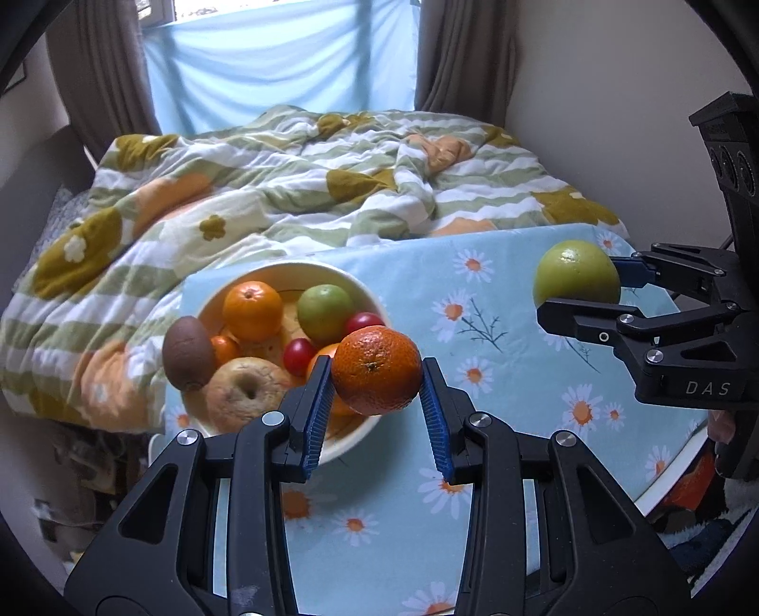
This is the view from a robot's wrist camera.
> If a wiper moved rightward across the whole photo, which would it pass later, the green apple at 325,308 or the kiwi at 188,353?
Options: the green apple | the kiwi
the green apple
> Does a leftward nudge carry the light blue daisy cloth at 498,308 toward the centre or away from the centre of the image?
Options: away from the centre | toward the centre
toward the centre
> Which side edge of the image is the kiwi at 188,353 not nearer to than the orange tangerine at 376,370, left or right?
Options: left | right
right
